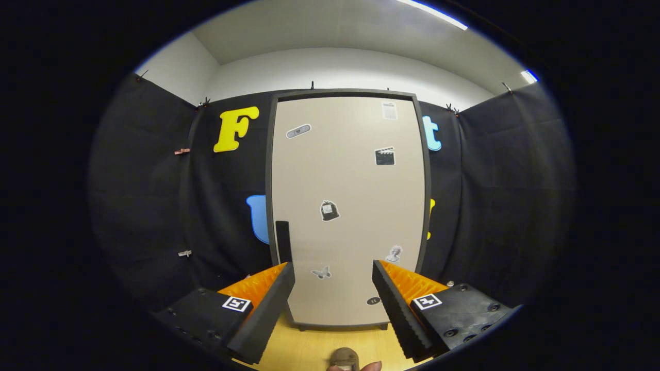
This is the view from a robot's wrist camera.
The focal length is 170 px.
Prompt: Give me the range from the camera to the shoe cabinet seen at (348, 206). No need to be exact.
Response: 358 mm

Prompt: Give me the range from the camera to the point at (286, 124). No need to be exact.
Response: 358 mm

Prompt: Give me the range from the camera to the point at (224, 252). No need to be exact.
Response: 726 mm

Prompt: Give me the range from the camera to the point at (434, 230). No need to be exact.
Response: 937 mm

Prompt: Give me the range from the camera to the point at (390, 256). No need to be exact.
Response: 359 mm

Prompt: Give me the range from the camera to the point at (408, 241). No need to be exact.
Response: 354 mm

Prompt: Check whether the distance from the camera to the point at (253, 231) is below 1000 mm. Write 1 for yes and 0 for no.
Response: 1

